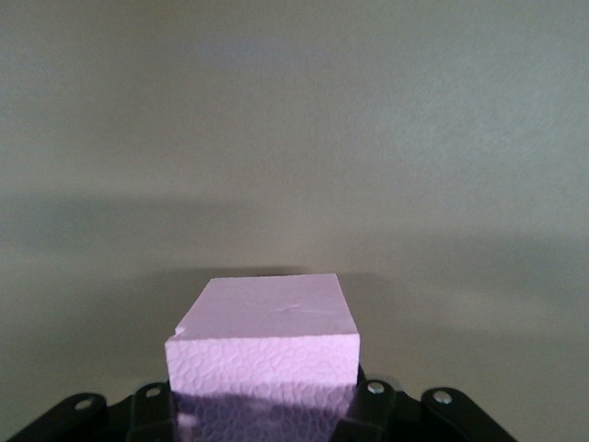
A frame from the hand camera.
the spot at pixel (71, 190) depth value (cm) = 21.0
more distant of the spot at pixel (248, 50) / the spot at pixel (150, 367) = spot at pixel (150, 367)
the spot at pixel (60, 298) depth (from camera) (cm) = 22.0
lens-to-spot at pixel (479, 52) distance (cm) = 18.8
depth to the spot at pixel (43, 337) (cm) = 22.5
